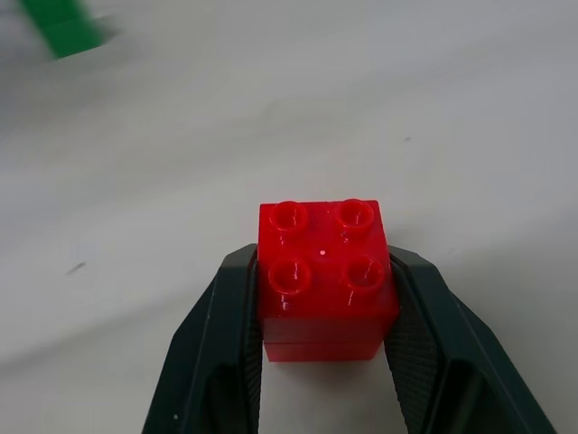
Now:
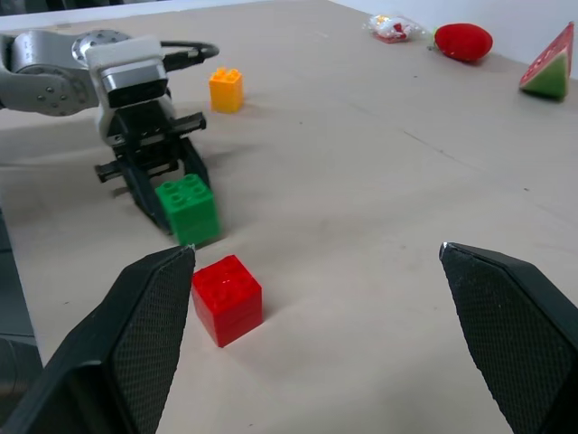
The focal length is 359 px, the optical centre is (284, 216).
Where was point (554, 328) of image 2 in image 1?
on the gripper
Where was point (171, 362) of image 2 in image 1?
on the gripper
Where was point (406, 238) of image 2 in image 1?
[418, 135]
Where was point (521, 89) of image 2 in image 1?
out of view
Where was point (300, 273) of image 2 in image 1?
[219, 199]
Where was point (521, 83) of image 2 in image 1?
out of view
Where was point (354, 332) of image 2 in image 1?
hidden
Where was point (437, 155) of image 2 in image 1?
[499, 0]
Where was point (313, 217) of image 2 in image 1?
[265, 108]
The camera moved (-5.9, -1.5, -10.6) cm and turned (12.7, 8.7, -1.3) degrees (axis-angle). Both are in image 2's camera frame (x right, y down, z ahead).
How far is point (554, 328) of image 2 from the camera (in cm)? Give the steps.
Match in image 1: it moves with the camera, so can't triangulate
Estimated depth: about 6.1 cm
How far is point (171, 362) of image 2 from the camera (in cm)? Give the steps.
Match in image 1: it moves with the camera, so can't triangulate
Estimated depth: about 7.9 cm
